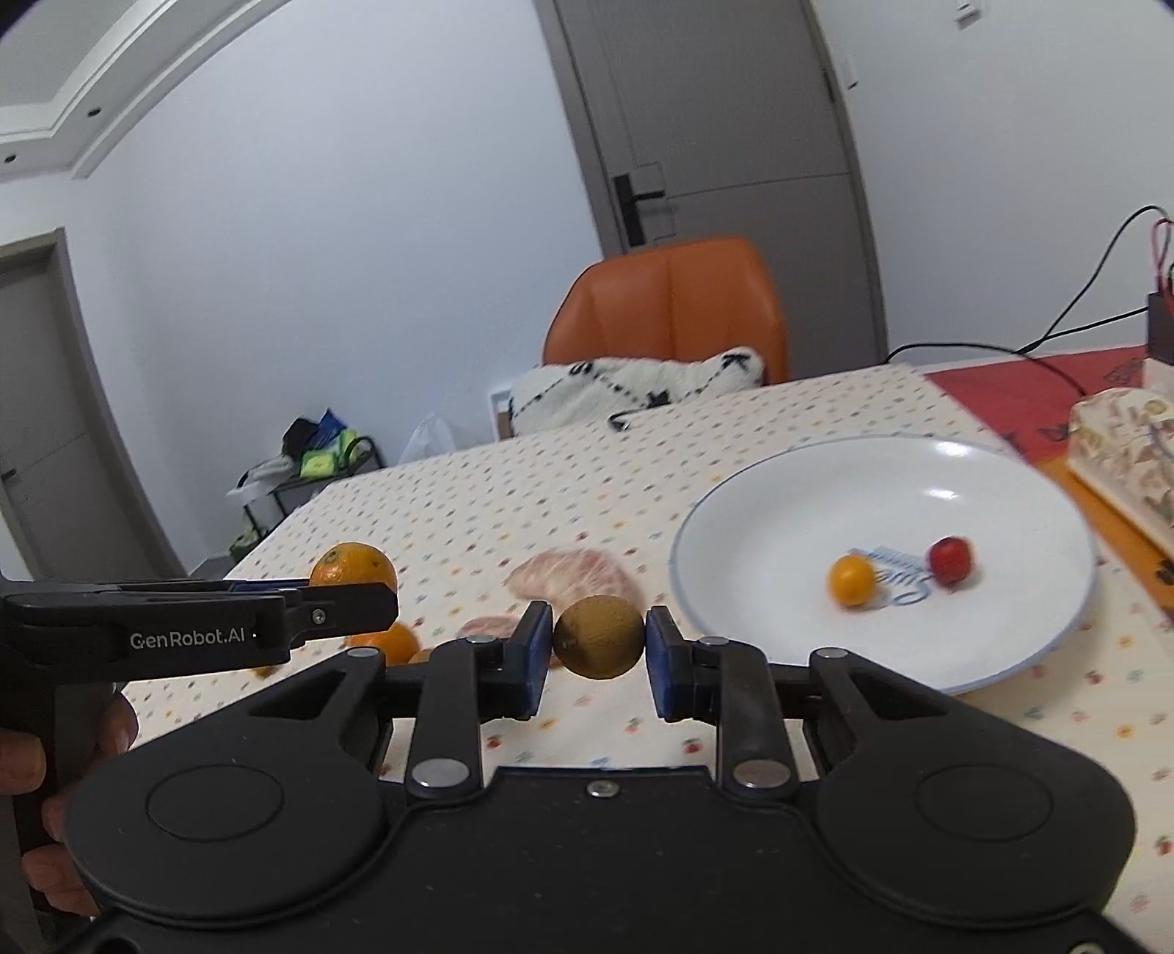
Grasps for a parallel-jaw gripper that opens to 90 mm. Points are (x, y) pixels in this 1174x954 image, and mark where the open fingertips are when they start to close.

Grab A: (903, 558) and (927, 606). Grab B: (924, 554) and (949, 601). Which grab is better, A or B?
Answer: B

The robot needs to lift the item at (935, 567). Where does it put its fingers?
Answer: [[918, 553], [979, 594]]

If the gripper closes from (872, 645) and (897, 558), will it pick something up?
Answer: No

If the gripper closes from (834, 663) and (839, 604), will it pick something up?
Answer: No

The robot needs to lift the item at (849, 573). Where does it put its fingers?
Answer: [[843, 641], [871, 556]]

